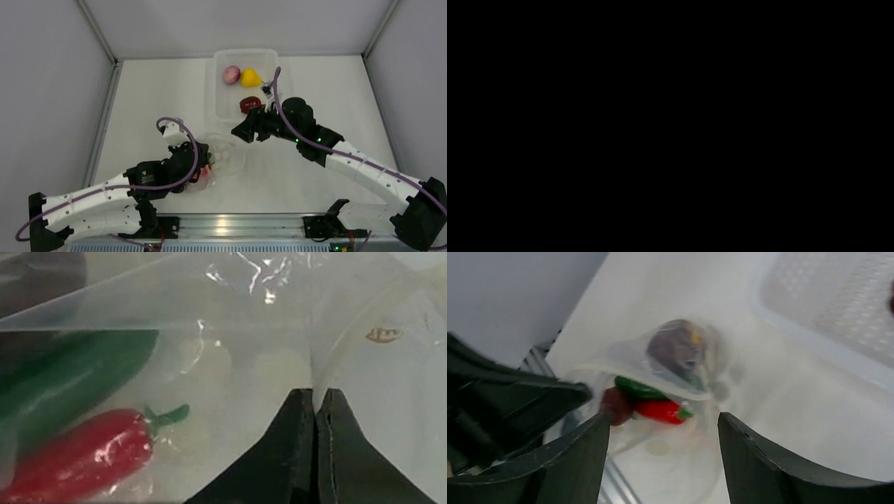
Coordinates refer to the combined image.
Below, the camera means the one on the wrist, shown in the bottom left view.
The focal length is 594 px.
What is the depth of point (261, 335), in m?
0.360
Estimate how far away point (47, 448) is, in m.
0.273
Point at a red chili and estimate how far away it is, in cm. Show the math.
Pixel: (78, 457)
Opposite edges: (74, 428), (107, 490)
Size in pixels = sqrt((107 - 74)^2 + (490 - 428)^2) = 70 px
Real size ≈ 3.4 cm
Depth = focal length * real size / size in pixels = 594 * 3.4 / 70 = 28.9 cm
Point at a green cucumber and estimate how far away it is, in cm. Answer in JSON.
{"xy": [9, 397], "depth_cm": 26.5}
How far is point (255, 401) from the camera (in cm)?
35.0
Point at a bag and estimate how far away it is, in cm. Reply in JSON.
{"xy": [275, 283], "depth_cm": 37.1}
